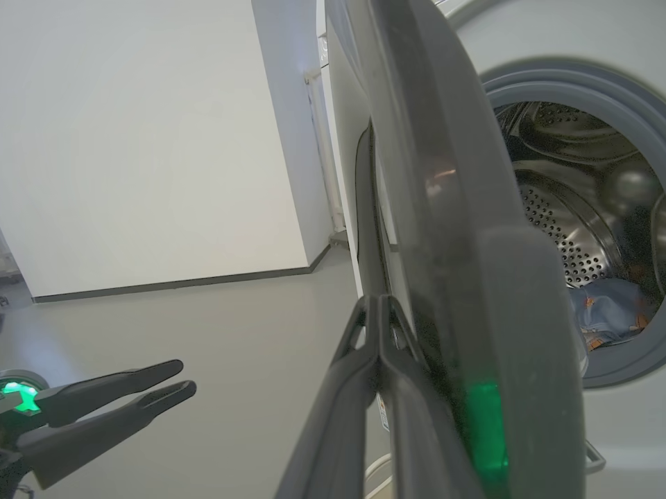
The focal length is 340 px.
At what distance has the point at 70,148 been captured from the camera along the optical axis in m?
1.694

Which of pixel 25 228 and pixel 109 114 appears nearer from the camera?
pixel 109 114

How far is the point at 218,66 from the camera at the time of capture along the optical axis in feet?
4.654

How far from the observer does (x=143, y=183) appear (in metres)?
1.663

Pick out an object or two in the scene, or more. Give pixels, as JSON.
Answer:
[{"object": "washing machine door", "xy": [424, 172]}]

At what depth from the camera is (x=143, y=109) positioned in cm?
154.7

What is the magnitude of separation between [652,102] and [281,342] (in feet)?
3.489

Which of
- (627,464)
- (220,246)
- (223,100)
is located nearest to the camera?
(627,464)

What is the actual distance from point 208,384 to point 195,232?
89.9cm

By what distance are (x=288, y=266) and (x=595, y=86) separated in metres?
1.484

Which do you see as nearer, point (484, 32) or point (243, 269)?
point (484, 32)

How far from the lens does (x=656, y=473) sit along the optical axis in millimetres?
248

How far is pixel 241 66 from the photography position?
1408 mm

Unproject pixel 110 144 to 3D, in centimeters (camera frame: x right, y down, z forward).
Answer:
(-101.3, -48.1, 163.8)

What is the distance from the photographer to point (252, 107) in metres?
1.459

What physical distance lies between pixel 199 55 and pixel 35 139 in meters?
0.954

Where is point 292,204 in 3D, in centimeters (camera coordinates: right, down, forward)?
(-17.7, -20.0, 156.7)

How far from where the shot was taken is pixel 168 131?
155.8 centimetres
